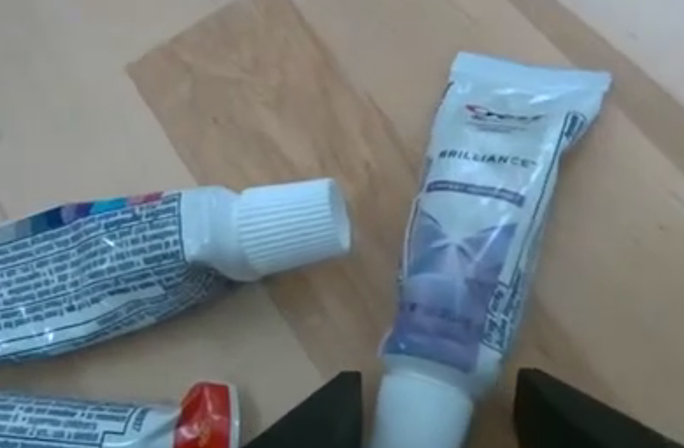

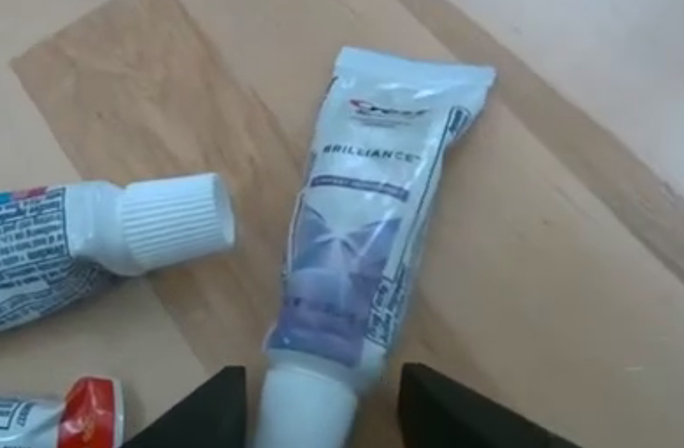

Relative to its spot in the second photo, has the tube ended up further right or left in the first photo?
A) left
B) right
B) right
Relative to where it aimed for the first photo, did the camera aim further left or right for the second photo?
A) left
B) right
B) right
